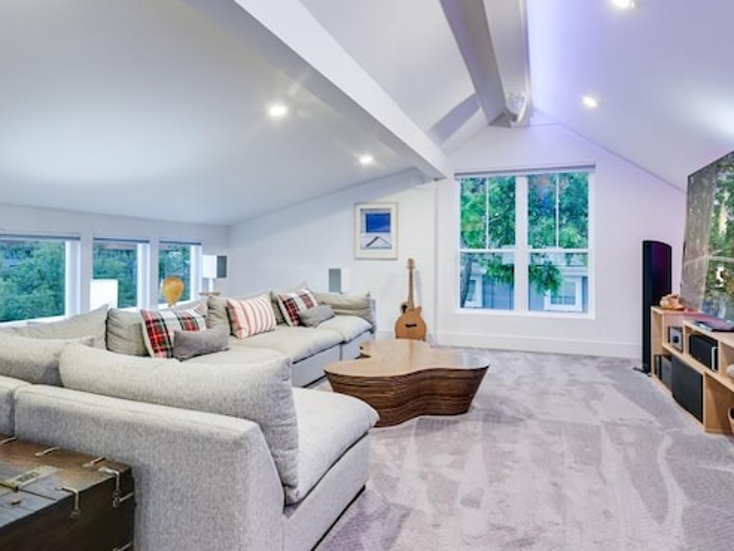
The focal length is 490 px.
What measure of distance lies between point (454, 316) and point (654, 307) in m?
2.25

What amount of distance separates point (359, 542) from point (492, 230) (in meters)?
4.73

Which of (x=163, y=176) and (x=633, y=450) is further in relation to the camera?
(x=163, y=176)

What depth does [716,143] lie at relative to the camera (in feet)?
11.4

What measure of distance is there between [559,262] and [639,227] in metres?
0.93

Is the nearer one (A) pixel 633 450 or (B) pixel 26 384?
(B) pixel 26 384

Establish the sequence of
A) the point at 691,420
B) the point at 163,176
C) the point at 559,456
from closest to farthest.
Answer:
the point at 559,456 → the point at 691,420 → the point at 163,176

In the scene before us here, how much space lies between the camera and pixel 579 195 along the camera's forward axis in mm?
5704

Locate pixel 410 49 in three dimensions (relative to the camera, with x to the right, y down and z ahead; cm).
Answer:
(28, -149, 316)

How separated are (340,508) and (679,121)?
136 inches

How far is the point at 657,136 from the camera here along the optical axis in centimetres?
405

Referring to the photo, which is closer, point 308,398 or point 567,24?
point 308,398

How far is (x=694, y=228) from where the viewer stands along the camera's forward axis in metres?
3.78

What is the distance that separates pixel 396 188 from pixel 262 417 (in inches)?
199

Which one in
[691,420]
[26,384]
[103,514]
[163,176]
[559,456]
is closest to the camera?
[103,514]

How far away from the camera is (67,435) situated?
1590 mm

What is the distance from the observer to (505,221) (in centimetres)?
602

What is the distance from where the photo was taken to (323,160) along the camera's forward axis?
16.8ft

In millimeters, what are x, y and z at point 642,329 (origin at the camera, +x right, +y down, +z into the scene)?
(2767, 540, 4924)

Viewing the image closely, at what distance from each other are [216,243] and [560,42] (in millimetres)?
5001

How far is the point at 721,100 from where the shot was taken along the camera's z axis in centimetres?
288

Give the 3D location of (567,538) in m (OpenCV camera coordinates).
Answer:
(0.80, 1.05, 1.98)

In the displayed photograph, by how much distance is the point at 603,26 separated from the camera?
113 inches
